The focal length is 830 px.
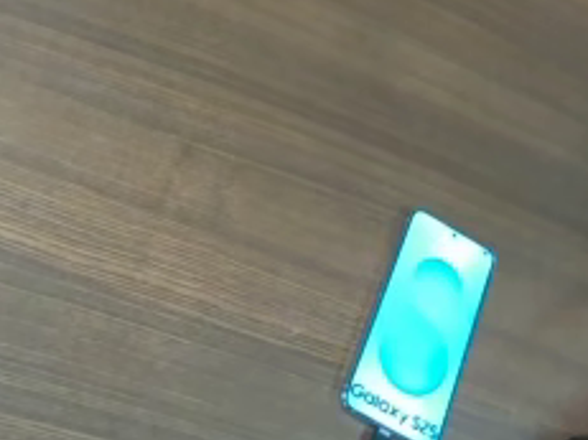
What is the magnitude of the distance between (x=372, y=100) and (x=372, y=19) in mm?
67

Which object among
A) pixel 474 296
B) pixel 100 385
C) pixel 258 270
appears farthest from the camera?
pixel 474 296

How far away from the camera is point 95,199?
0.490 metres

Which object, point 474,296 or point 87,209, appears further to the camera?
point 474,296

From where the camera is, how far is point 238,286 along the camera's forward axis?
1.684ft

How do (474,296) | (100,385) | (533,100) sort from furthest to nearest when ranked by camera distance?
(533,100) > (474,296) > (100,385)

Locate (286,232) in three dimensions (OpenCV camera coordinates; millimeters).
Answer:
(-6, 7, 536)

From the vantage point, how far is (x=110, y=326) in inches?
18.69

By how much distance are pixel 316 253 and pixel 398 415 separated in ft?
0.370

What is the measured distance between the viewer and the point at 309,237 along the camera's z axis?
542mm

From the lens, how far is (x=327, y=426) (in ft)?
1.686

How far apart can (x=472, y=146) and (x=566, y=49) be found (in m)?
0.141

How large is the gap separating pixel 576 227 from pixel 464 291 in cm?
12.2

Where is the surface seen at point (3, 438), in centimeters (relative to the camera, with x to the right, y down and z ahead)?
(-15.4, 11.6, 43.7)

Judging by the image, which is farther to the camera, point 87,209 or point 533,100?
point 533,100

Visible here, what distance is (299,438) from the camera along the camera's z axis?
19.88 inches

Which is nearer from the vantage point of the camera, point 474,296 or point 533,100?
point 474,296

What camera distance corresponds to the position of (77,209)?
0.484 m

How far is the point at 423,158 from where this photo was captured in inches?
23.43

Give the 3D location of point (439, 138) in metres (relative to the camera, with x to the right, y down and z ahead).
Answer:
(0.104, -0.060, 0.605)

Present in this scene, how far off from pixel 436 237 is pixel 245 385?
0.171 m

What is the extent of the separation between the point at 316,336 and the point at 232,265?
0.069m

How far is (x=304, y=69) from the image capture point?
0.575m
